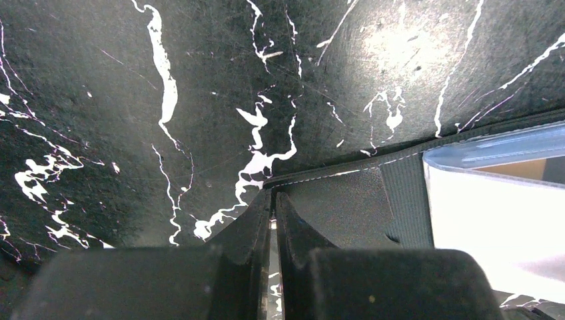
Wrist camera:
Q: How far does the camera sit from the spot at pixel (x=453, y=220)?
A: 13.2 cm.
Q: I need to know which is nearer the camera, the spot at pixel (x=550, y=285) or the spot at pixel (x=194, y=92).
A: The spot at pixel (x=194, y=92).
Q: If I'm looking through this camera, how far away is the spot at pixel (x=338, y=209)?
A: 15.1 cm.
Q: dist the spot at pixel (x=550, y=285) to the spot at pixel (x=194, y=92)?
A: 19.1 cm.
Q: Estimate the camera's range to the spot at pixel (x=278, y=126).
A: 12.4 cm.
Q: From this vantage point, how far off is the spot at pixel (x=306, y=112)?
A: 11.7 cm.
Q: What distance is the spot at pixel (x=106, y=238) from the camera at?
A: 20.6 cm.
